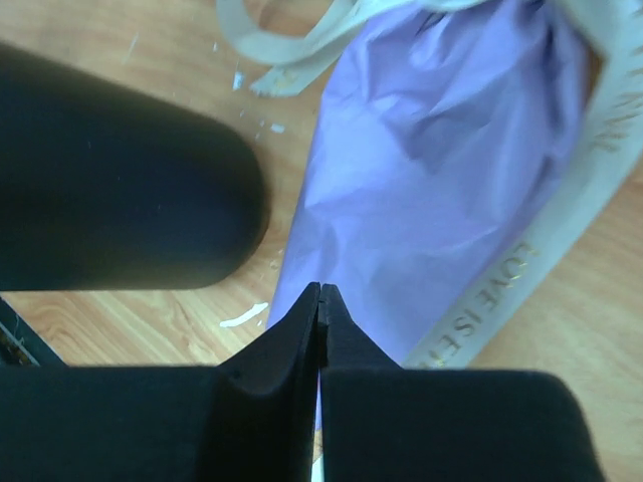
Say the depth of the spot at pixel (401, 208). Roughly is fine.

17 cm

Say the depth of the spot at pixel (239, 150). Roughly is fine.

23 cm

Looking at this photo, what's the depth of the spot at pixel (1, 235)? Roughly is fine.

14 cm

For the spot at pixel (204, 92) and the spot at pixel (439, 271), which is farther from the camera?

the spot at pixel (204, 92)

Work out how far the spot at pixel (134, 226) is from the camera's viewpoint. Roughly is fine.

17 cm

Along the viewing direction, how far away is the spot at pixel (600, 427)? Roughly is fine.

17 cm

